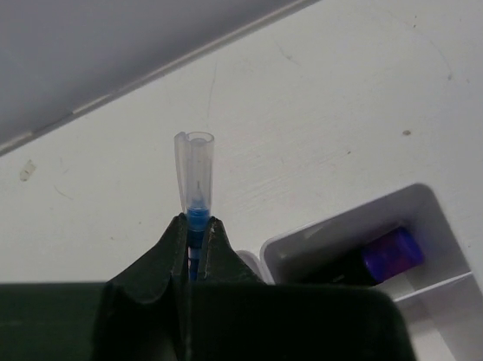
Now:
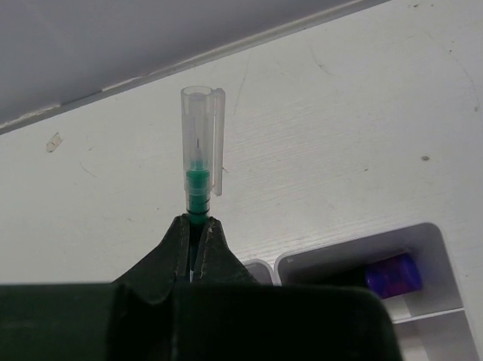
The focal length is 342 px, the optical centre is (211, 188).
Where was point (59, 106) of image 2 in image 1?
[31, 134]
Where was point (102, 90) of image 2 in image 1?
[73, 112]
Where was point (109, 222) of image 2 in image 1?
[91, 244]
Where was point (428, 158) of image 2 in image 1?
[410, 133]
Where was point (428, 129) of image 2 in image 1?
[405, 104]
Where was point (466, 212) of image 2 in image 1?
[457, 181]
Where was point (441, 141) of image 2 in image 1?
[420, 114]
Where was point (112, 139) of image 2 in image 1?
[86, 159]
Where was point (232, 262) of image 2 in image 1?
on the gripper
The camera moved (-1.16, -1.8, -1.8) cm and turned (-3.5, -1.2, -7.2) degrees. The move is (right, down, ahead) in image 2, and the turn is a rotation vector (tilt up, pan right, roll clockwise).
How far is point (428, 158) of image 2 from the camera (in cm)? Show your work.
In image 1: (410, 133)
Lens distortion: small
Without the rotation = (410, 133) rotated by (3.5, 1.2, 7.2) degrees = (428, 137)
Disparity in y = 137 - 158 = -21 px
Pixels from centre = 137 - 188 = -51 px
Depth = (focal length × move down - pixels from centre × move ahead) / disparity = (342 × (-1.8) - (-51) × (-1.8)) / (-21) = (-615.6 - 91.8) / (-21) = -707.4 / (-21) = 33.7 cm
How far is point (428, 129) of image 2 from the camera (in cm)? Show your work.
In image 1: (405, 104)
Lens distortion: small
Without the rotation = (405, 104) rotated by (3.5, 1.2, 7.2) degrees = (428, 107)
Disparity in y = 107 - 129 = -22 px
Pixels from centre = 107 - 188 = -81 px
Depth = (focal length × move down - pixels from centre × move ahead) / disparity = (342 × (-1.8) - (-81) × (-1.8)) / (-22) = (-615.6 - 145.8) / (-22) = -761.4 / (-22) = 34.6 cm
